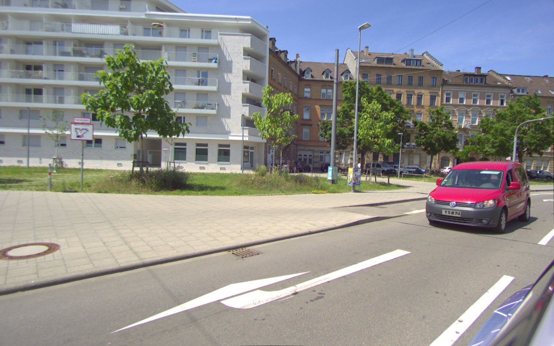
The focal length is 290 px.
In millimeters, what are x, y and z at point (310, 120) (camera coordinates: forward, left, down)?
(51216, -6573, -8471)

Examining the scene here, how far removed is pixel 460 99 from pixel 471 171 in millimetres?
53069

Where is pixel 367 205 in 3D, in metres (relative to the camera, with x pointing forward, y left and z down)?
(11.46, -3.75, 1.38)

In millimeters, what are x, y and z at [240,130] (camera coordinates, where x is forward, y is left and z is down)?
(35781, 4142, -4701)

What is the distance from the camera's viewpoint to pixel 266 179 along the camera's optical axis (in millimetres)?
14324

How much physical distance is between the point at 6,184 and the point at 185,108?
2448cm

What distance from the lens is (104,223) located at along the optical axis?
610 centimetres

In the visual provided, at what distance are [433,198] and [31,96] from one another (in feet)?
144

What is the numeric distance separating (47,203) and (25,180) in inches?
331

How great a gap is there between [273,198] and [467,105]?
184 ft

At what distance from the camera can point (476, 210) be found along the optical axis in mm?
7026

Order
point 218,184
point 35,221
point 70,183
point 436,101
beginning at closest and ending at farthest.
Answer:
point 35,221 → point 70,183 → point 218,184 → point 436,101

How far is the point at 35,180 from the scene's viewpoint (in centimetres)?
1357

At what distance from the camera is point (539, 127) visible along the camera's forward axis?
3444 centimetres

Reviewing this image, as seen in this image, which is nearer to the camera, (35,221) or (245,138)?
(35,221)

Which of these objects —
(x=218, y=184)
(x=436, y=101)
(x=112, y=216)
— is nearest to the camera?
(x=112, y=216)

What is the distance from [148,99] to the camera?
11446 millimetres

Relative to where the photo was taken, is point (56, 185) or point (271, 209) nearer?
point (271, 209)

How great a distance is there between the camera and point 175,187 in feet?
42.5

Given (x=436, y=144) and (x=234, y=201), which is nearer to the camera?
(x=234, y=201)

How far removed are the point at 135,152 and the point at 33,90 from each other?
47.2 feet

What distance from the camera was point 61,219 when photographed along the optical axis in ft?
20.4

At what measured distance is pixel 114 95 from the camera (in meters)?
11.5
